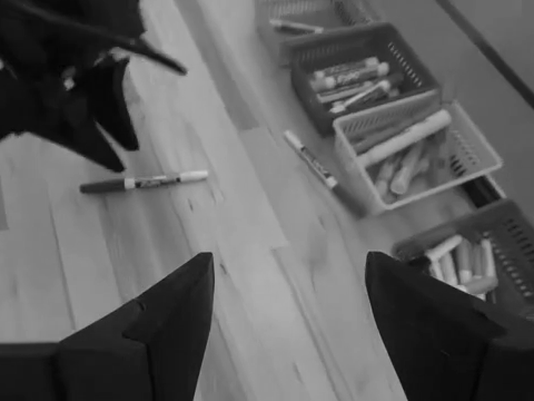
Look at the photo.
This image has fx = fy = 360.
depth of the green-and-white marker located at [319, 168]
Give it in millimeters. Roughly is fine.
423 millimeters
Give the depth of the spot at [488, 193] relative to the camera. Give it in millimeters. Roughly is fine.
422 millimeters
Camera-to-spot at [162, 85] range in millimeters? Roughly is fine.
457 millimeters
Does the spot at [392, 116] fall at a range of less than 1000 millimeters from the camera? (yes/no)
Yes
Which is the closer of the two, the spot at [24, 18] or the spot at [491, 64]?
The spot at [24, 18]
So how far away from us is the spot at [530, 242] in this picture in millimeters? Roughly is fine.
364 millimeters
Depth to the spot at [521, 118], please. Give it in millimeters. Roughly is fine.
1666 millimeters
